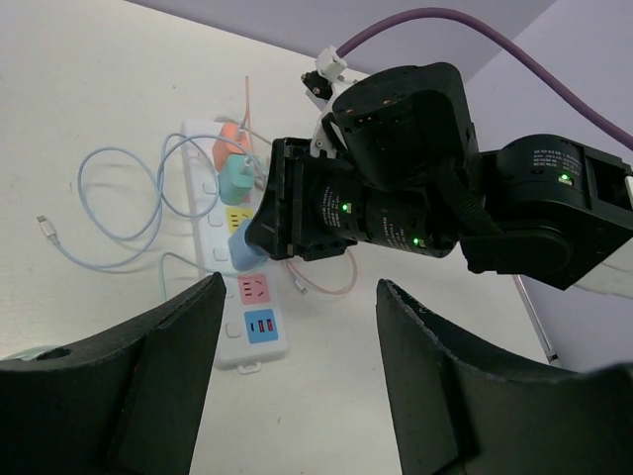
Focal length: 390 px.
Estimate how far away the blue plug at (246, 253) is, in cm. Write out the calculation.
Physical span ≈ 4.4 cm
Edges: (235, 230), (254, 267)
Span in the image = √((254 - 235)² + (267 - 230)²) = 42 px
Depth = focal length × physical span / span in the image = 390 × 4.4 / 42 = 40.9 cm
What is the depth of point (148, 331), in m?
0.09
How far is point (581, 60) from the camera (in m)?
0.71
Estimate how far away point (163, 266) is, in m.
0.41
